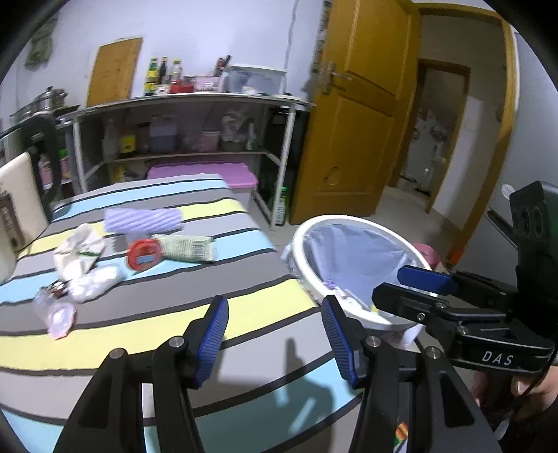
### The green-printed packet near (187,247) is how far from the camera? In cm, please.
24.0

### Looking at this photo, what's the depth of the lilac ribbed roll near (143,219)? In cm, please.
23.3

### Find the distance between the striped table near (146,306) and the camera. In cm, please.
18.3

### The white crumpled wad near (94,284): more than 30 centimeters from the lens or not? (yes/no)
No

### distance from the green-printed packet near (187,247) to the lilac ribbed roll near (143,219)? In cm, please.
7.2

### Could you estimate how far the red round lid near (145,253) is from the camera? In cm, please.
20.6

